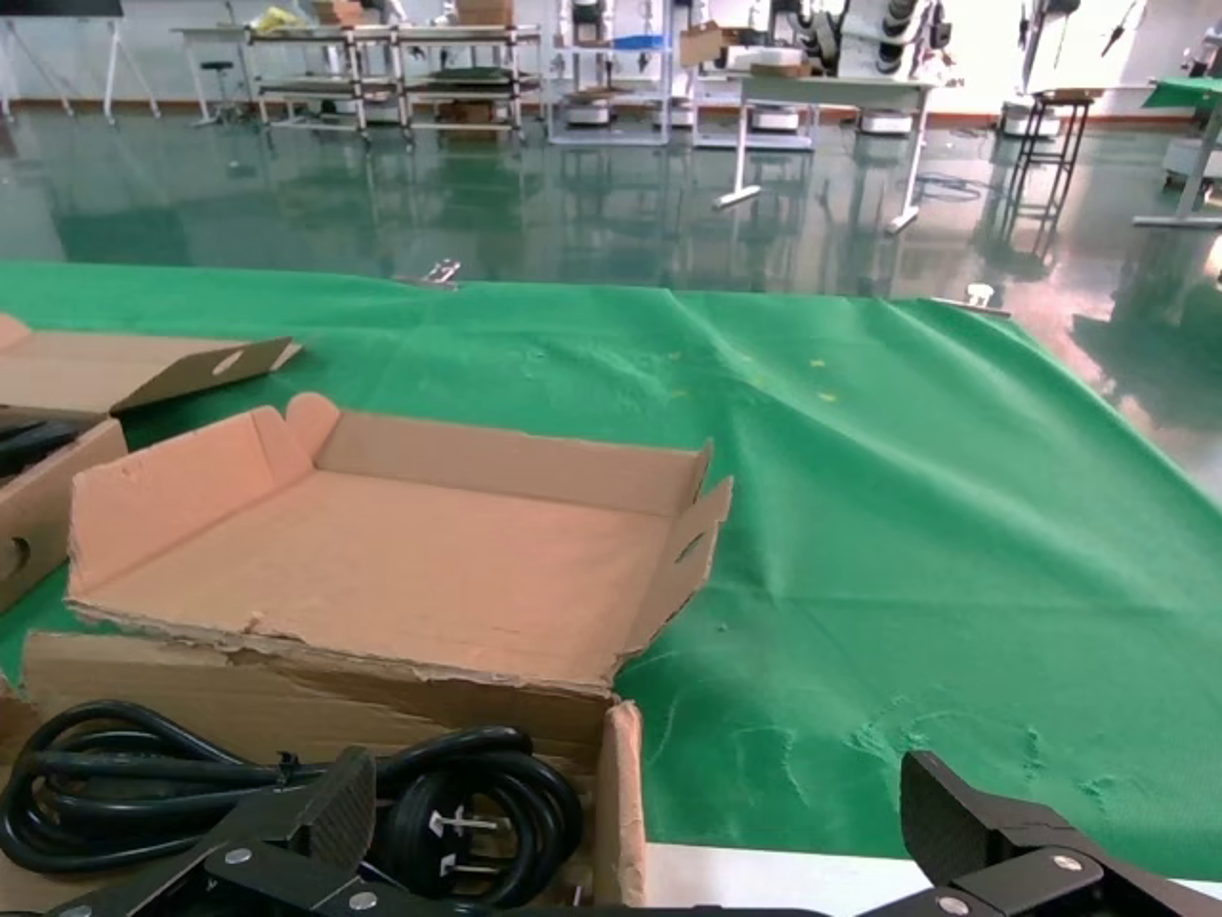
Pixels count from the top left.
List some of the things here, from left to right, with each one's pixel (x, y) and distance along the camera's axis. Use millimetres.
1. black power cable: [27, 444], 373 mm
2. open cardboard box: [84, 379], 524 mm
3. black power cable: [102, 786], 253 mm
4. white folding table: [226, 33], 4486 mm
5. open cardboard box: [317, 579], 334 mm
6. metal shelf cart: [352, 86], 4567 mm
7. metal shelf cart: [505, 81], 4289 mm
8. metal shelf cart: [560, 92], 4429 mm
9. open cardboard box: [703, 42], 3025 mm
10. metal shelf cart: [806, 136], 4012 mm
11. white folding table: [905, 96], 2589 mm
12. green tablecloth: [938, 537], 394 mm
13. black stool: [1077, 100], 3494 mm

